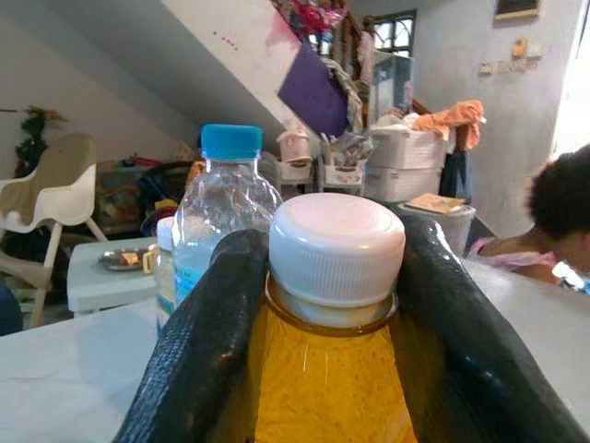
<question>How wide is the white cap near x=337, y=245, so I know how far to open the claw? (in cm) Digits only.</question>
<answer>2.6</answer>
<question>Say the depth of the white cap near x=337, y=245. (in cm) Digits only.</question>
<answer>6.7</answer>
